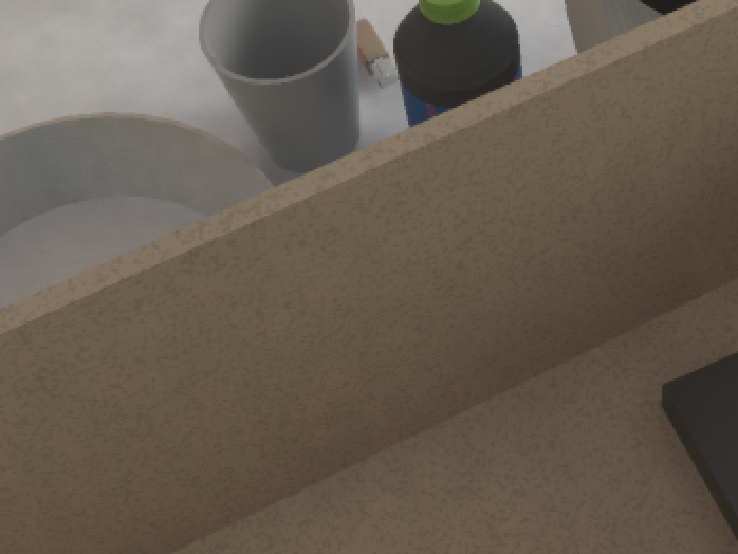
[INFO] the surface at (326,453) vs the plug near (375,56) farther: The plug near (375,56).
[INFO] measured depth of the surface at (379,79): 81.3 cm.
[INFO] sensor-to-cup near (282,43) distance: 79.3 cm.
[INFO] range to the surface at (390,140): 52.2 cm.
